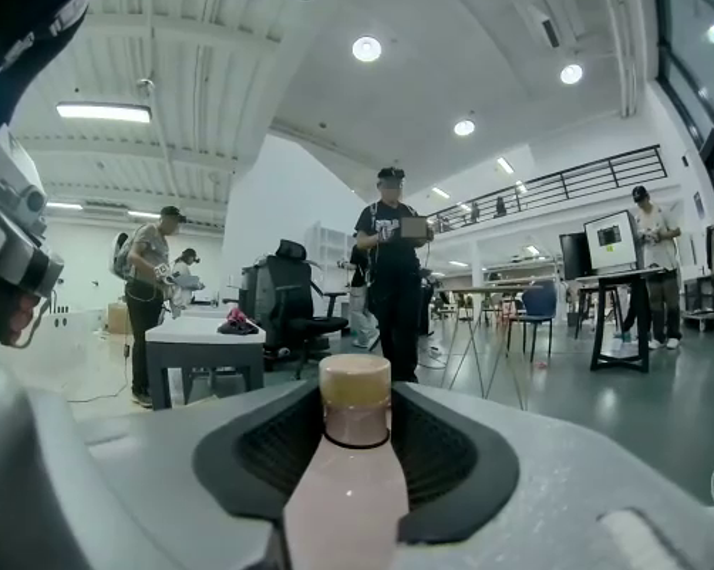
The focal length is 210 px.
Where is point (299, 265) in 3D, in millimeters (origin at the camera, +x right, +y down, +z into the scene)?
(-561, -193, 2045)

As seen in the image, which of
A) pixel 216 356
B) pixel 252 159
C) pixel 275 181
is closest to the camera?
pixel 216 356

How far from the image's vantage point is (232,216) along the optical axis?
2.265m

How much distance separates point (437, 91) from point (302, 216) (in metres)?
4.303

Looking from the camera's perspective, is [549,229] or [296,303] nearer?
[296,303]

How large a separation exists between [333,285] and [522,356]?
9.169ft

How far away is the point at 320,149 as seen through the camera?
5.812 m

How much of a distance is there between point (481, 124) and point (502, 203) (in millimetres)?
2216

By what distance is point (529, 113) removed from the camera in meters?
3.492

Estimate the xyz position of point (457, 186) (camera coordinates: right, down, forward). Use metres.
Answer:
(3.577, -3.488, 6.834)

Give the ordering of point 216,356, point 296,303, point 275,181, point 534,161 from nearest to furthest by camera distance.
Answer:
point 216,356
point 296,303
point 275,181
point 534,161

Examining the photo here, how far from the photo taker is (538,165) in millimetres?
4199

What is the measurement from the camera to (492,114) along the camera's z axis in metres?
3.959

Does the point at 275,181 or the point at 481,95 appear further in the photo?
the point at 481,95

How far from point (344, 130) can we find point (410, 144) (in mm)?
1953

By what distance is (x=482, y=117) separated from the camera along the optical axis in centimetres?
414.0

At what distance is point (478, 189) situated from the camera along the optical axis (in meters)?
6.543

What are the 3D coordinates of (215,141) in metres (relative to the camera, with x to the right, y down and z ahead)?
(-1.783, -1.794, 2.098)

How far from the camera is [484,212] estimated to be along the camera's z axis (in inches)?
217.48

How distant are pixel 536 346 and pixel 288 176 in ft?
13.871

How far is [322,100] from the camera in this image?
4.107 m

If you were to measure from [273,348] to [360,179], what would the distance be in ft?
23.682
